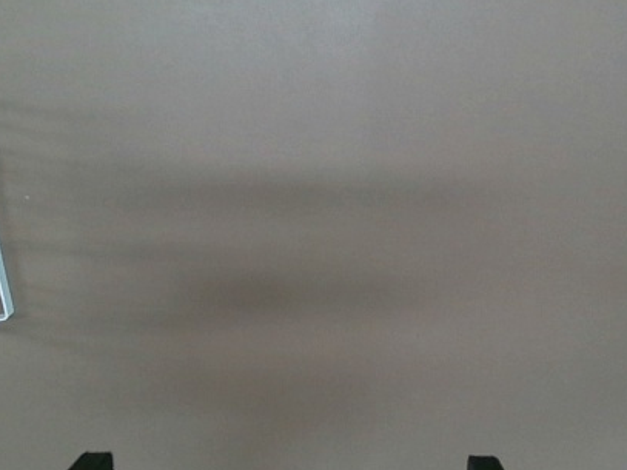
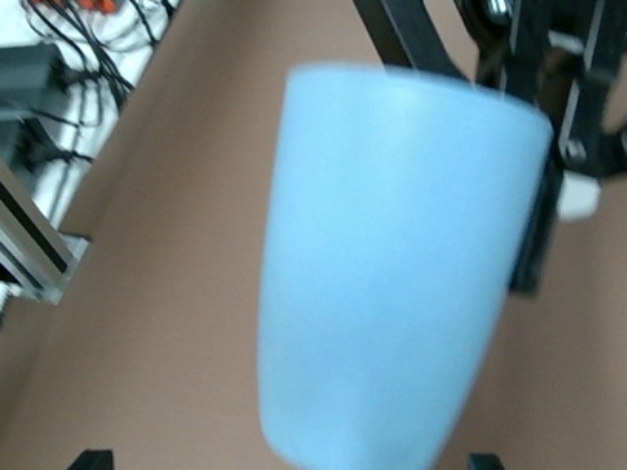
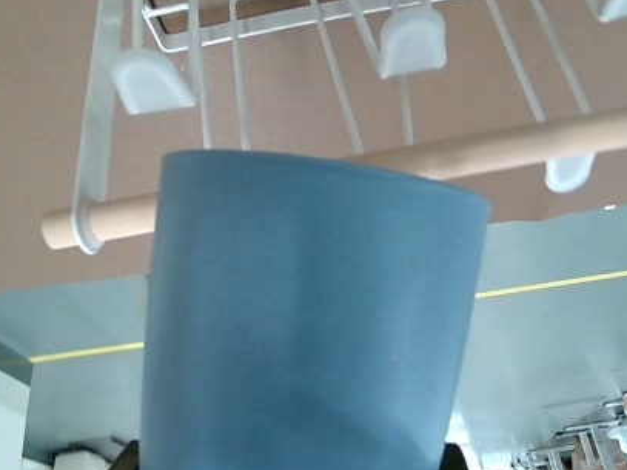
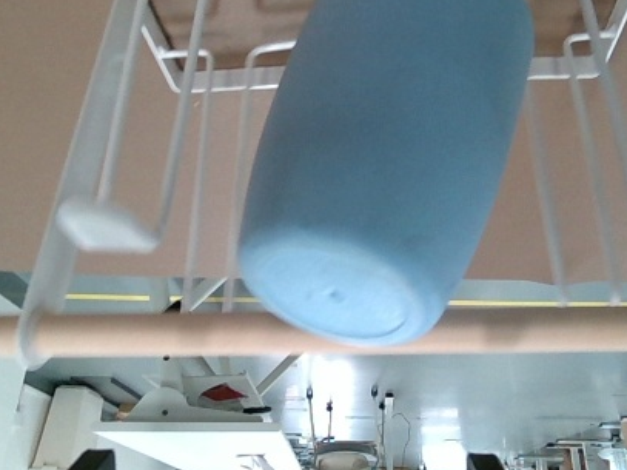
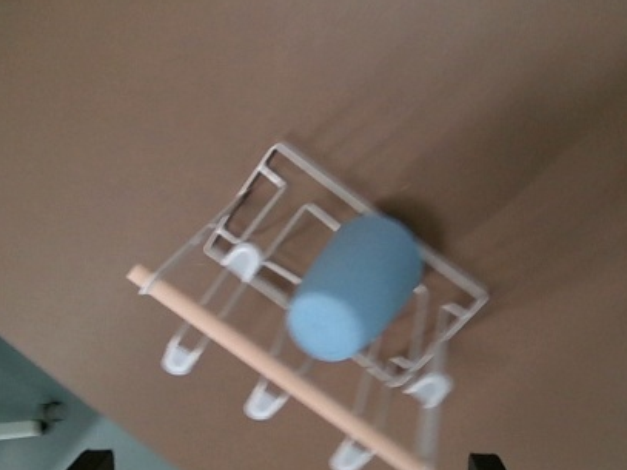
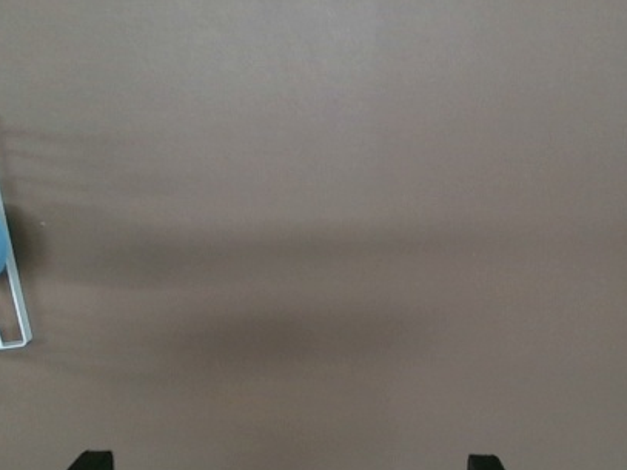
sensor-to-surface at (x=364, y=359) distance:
608mm.
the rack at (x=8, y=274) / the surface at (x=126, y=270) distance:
114mm.
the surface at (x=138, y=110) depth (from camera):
556mm.
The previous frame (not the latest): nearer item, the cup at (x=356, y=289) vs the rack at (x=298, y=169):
The cup.
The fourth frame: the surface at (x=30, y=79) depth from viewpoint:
343mm.
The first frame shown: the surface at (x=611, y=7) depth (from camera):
528mm.
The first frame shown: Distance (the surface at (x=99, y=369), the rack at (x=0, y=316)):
108mm.
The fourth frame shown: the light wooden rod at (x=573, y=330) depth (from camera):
178mm.
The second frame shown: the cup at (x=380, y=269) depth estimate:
160mm.
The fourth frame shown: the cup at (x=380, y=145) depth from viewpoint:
132mm.
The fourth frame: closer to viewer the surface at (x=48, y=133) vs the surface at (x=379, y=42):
The surface at (x=379, y=42).
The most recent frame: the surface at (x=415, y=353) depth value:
606mm.
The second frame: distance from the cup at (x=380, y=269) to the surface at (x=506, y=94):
74mm.
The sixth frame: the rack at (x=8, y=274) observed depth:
584mm.
